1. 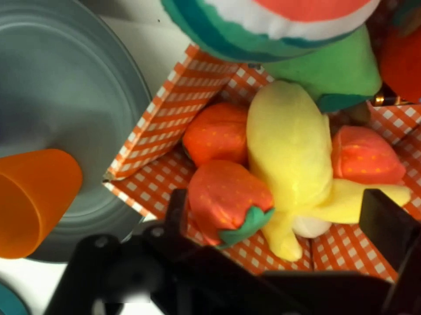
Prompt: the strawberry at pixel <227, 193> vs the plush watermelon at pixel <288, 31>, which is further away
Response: That's the strawberry.

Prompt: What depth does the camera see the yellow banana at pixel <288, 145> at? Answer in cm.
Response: Approximately 18 cm.

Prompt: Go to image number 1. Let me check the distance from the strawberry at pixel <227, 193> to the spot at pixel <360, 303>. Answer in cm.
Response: Straight line: 11 cm.

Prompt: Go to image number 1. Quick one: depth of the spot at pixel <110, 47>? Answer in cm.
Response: Somewhere near 25 cm.

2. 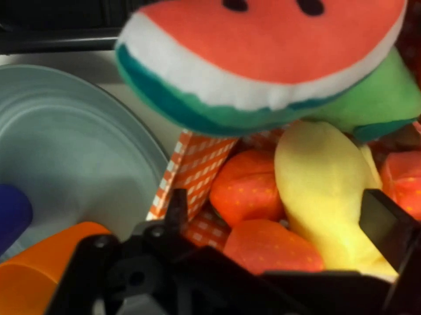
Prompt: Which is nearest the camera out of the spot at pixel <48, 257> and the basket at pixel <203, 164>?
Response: the basket at pixel <203, 164>

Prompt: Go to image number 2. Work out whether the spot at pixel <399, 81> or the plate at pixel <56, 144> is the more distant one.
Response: The plate at pixel <56, 144>, it's more distant.

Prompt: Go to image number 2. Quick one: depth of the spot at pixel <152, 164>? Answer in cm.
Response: Approximately 26 cm.

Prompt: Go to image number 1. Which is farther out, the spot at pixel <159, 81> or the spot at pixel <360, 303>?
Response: The spot at pixel <159, 81> is the farther one.

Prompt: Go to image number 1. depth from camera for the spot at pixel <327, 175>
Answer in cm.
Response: Depth: 19 cm.

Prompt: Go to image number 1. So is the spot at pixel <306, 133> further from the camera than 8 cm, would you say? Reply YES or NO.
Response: YES

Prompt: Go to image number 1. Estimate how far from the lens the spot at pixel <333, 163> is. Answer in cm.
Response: About 20 cm from the camera.

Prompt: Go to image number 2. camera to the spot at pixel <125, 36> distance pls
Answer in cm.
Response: Depth: 8 cm.

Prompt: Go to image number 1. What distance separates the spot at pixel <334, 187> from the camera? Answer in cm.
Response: About 19 cm.

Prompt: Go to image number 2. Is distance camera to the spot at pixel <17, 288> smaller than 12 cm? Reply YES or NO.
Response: NO

